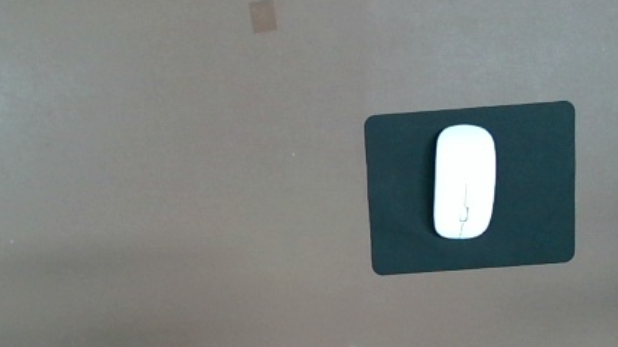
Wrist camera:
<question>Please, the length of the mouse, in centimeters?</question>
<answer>11.2</answer>
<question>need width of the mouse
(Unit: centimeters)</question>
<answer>6.0</answer>
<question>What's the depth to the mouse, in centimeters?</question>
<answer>54.5</answer>
